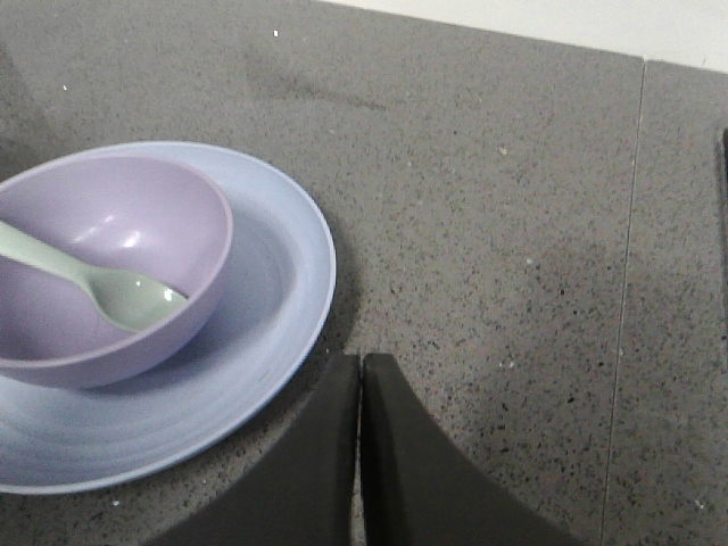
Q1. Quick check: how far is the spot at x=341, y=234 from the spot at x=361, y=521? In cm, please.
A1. Approximately 16.4 centimeters.

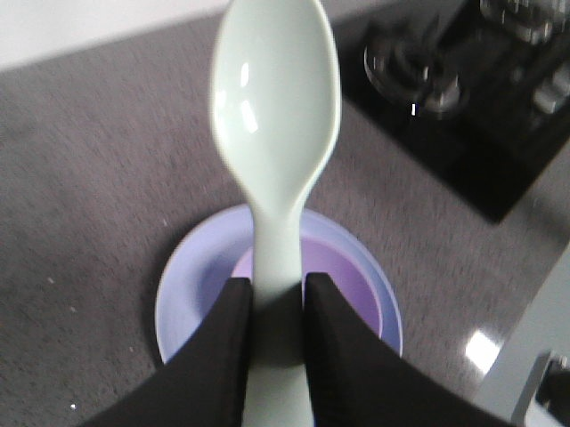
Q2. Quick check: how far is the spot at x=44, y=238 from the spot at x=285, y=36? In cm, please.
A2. Approximately 33.3 centimeters.

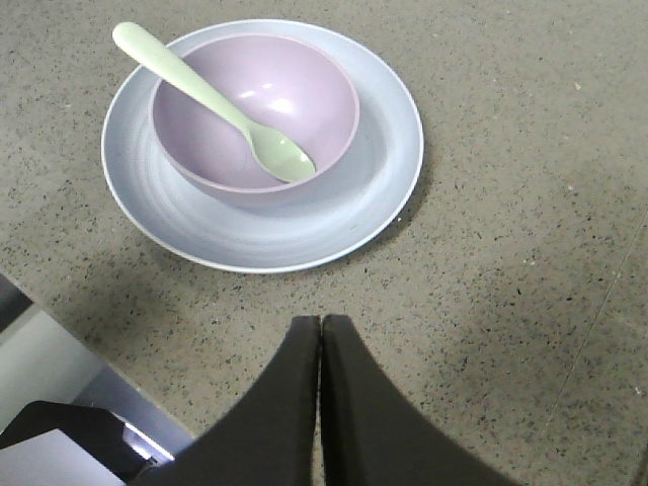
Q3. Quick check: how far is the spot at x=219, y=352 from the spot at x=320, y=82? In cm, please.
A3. Approximately 19.1 centimeters.

